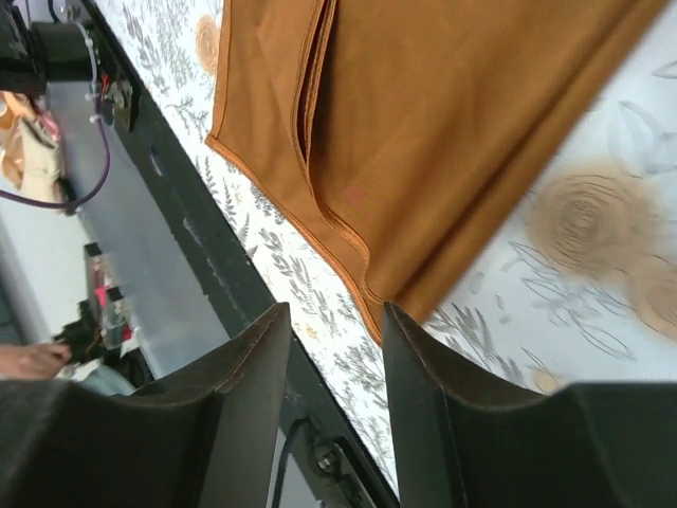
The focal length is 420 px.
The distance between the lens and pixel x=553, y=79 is 6in.
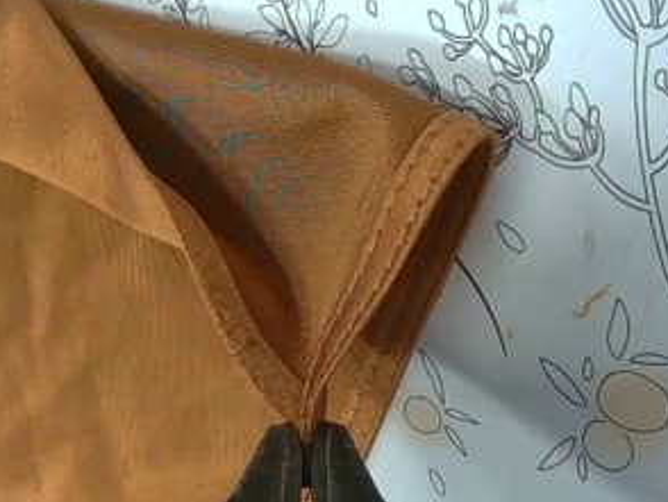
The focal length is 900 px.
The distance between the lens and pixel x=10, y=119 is 8in.
